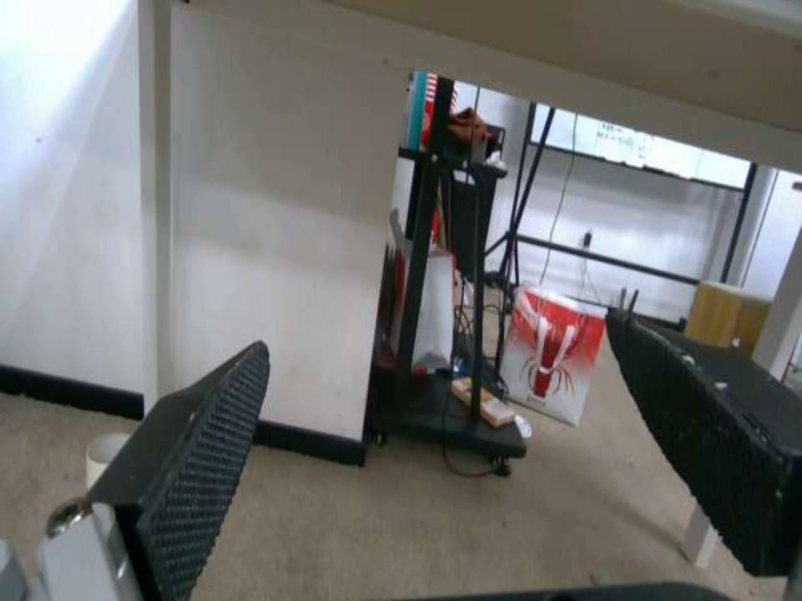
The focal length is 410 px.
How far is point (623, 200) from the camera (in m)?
2.903
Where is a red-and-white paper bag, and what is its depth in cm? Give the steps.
Position in the image: (555, 351)
Edge pixels: (506, 341), (594, 366)
Size in the image = √((594 − 506)² + (366 − 341)²) = 91 px
Real size ≈ 28.9 cm
Distance from the camera = focal length × real size / size in the image = 410 × 28.9 / 91 = 130.2 cm
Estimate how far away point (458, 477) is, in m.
1.004
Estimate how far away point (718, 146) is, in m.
0.698
